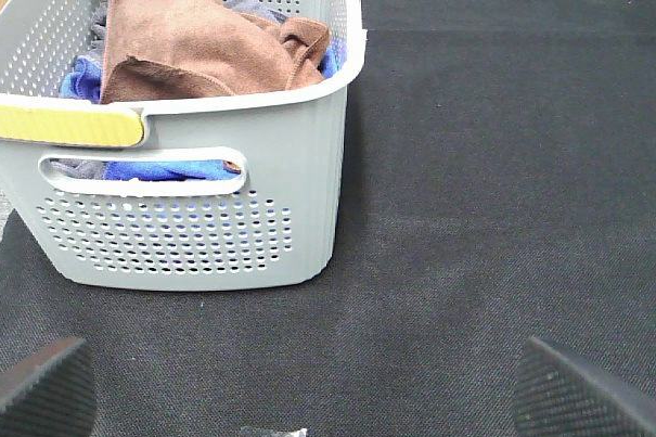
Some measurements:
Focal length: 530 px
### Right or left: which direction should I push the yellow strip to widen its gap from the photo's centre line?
left

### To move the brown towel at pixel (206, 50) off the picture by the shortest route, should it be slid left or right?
left

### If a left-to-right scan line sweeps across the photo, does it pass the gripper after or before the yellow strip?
after

